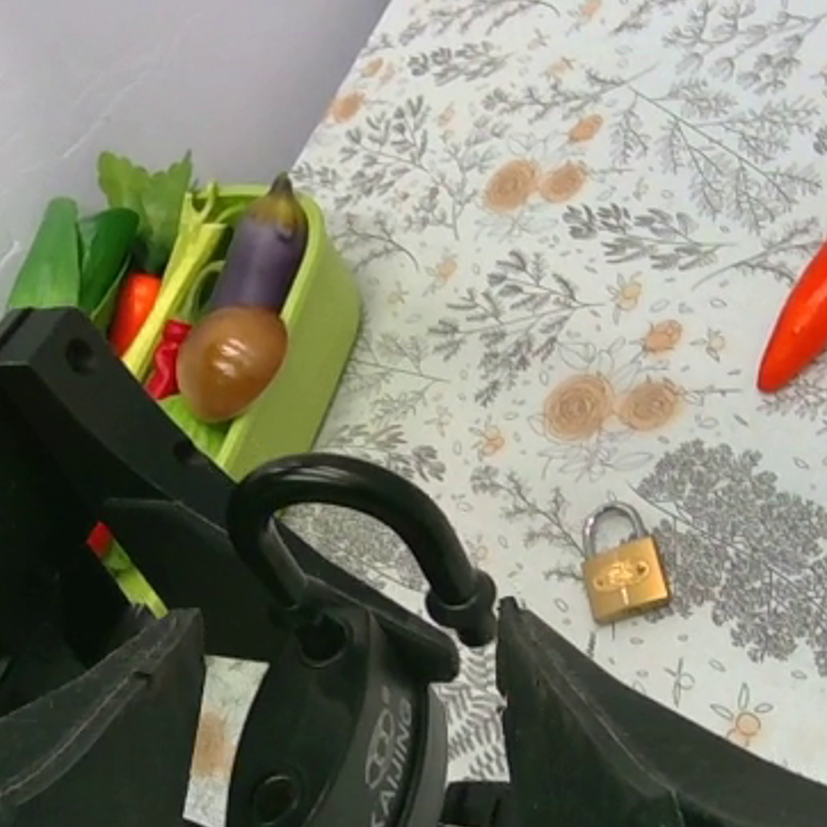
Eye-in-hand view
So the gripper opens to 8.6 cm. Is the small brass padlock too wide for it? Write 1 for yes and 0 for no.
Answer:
0
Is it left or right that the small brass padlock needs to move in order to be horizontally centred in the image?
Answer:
Left.
